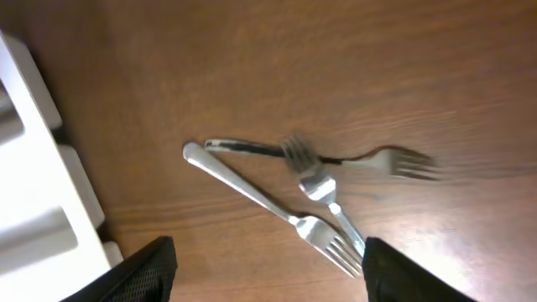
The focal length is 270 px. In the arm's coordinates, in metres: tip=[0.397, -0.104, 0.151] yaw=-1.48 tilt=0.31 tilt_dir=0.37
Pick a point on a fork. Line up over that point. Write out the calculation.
Fork: pixel (317, 233)
Where the gripper would land: (282, 166)
Offset right in the picture ≈ 0.033 m
Offset up in the picture ≈ -0.063 m
Picture right, in the arm's axes = (cos(yaw), sin(yaw)) = (cos(-1.48), sin(-1.48)) = (0.091, -0.996)
Picture up, in the arm's axes = (-sin(yaw), cos(yaw)) = (0.996, 0.091)
Move = offset right × picture right + offset up × picture up = 0.033 × (0.091, -0.996) + (-0.063) × (0.996, 0.091) = (-0.060, -0.039) m
Target = tip + move = (0.397, -0.104) + (-0.060, -0.039) = (0.337, -0.143) m
Length of the move = √((-0.060)² + (-0.039)²) = 0.072 m
Already lined up (within 0.02 m)? 0.072 ≥ 0.02, so no
